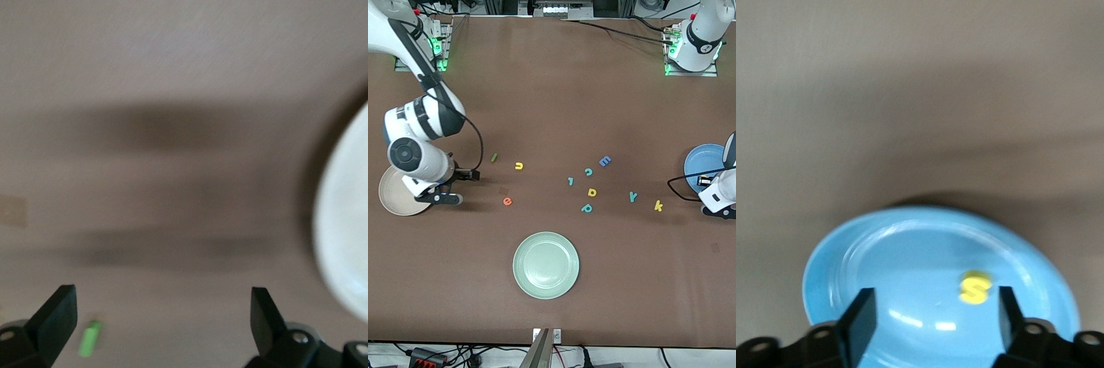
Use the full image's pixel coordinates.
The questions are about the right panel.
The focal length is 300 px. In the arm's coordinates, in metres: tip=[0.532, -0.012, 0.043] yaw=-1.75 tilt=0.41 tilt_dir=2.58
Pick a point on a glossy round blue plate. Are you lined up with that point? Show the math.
Glossy round blue plate: at (885, 261)
Spot straight below the gripper: (951, 250)
Error right in the image ≈ -0.048 m
Error up in the image ≈ -0.015 m
Image right, in the arm's axes = (cos(yaw), sin(yaw)) = (cos(-1.75), sin(-1.75)) = (-0.178, -0.984)
Image up, in the arm's axes = (-sin(yaw), cos(yaw)) = (0.984, -0.178)
Move = error right * image right + error up * image up = -0.048 * (-0.178, -0.984) + (-0.015) * (0.984, -0.178) = (-0.006, 0.050) m
New position = tip + move = (0.532, -0.012) + (-0.006, 0.050) = (0.526, 0.038) m
Length of the move = sqrt((-0.006)^2 + 0.050^2) = 0.050 m
Lined up (within 0.02 m)? 0.050 >= 0.02, so no
